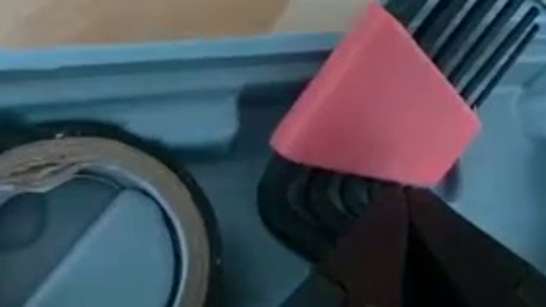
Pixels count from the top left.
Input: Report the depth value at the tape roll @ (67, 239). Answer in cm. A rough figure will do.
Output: Roughly 11 cm
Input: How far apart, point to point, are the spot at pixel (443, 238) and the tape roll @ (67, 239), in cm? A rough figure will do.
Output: Roughly 7 cm
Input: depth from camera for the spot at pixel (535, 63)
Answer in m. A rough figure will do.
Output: Roughly 0.14 m
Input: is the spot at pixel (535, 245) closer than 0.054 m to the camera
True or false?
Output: False
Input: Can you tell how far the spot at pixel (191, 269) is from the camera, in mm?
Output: Roughly 111 mm
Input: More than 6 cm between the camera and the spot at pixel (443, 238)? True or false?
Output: True
